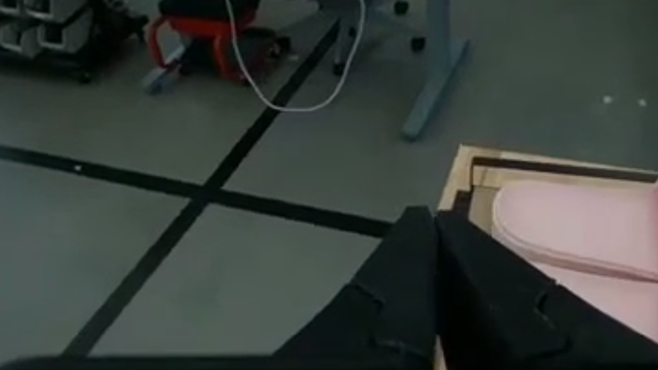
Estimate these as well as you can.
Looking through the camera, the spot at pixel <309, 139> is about 88.0 in away.
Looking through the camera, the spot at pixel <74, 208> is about 82.7 in away.
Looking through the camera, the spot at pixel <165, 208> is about 80.5 in away.
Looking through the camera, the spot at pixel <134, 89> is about 104.8 in away.
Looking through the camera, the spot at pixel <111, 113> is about 99.8 in away.
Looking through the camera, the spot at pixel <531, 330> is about 2.5 in away.
